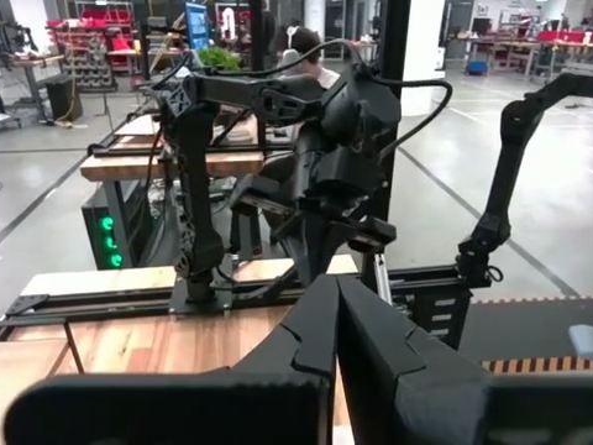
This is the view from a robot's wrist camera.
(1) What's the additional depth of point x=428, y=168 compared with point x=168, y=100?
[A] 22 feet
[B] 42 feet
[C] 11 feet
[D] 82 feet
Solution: [C]
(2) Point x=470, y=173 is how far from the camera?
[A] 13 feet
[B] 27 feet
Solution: [A]
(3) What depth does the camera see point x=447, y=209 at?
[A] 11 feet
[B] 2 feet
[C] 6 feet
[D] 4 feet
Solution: [A]
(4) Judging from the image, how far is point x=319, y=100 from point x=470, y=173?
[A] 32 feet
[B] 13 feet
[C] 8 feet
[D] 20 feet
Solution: [B]
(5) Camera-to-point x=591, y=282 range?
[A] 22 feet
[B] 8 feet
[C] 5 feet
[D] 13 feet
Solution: [B]
